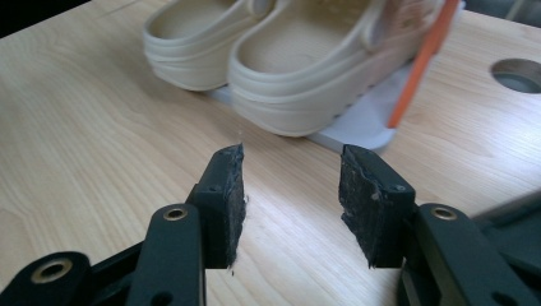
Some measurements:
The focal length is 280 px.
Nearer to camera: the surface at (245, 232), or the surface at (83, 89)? the surface at (245, 232)
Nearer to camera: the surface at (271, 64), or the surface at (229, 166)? the surface at (229, 166)
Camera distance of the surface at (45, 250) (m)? 0.191 m
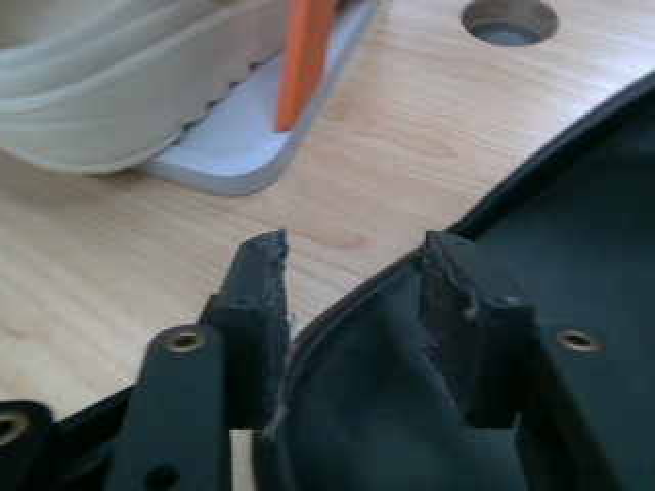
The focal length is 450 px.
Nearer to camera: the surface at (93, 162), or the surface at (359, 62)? the surface at (93, 162)
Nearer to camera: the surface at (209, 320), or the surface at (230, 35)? the surface at (209, 320)
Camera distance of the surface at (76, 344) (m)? 0.154 m
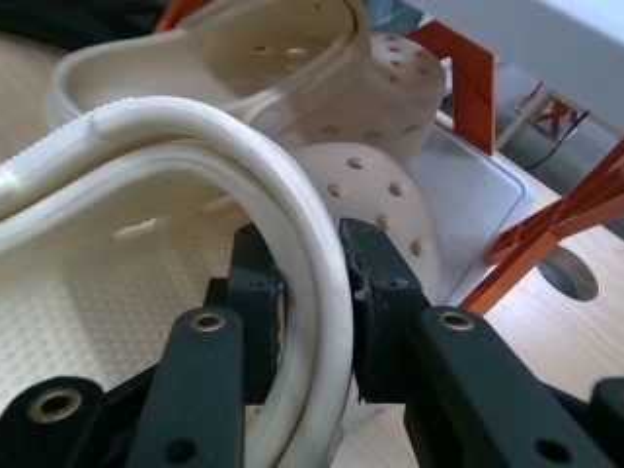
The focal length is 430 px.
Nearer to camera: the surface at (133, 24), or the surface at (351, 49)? the surface at (351, 49)
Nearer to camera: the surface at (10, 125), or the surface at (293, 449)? the surface at (293, 449)
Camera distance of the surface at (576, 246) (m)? 0.347 m
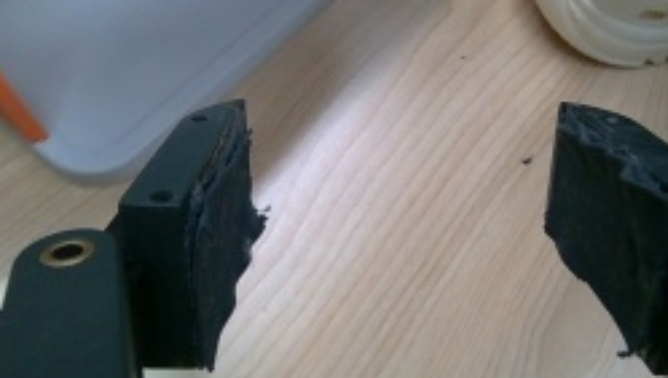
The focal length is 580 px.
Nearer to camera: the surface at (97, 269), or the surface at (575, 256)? the surface at (97, 269)
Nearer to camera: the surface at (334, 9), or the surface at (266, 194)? the surface at (266, 194)
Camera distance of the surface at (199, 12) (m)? 0.264 m
